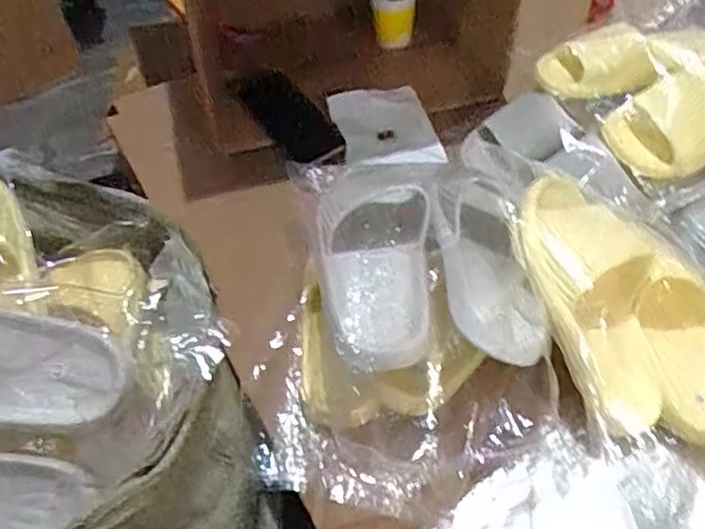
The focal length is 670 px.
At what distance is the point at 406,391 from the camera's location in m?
0.64

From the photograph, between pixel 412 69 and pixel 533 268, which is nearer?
pixel 533 268

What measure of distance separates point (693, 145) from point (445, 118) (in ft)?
1.10

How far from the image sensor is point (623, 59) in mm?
774

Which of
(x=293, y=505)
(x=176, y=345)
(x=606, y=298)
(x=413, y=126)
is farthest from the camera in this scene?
(x=413, y=126)

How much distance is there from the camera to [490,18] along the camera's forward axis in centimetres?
86.6

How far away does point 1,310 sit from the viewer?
1.787ft

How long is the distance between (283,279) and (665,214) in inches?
17.32

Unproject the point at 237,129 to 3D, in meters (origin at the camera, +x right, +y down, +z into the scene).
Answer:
(-0.189, -0.223, 1.111)

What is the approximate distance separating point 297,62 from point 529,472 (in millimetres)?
732

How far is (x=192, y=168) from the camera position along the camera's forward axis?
1.26 metres

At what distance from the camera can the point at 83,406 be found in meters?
0.54

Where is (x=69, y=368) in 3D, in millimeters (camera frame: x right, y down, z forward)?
(-230, 85, 551)

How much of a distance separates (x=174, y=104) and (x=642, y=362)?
76.3 cm

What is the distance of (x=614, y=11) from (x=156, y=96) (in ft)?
2.23

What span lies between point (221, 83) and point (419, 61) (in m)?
0.29

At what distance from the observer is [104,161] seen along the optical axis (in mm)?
1762

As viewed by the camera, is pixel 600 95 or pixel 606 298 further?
pixel 600 95

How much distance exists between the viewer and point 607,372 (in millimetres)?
592

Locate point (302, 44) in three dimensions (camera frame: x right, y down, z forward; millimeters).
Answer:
(-76, -336, 1021)

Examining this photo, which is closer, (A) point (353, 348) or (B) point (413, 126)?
(A) point (353, 348)

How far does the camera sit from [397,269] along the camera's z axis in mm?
621

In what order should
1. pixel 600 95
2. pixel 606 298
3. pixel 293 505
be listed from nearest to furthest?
pixel 606 298 → pixel 293 505 → pixel 600 95
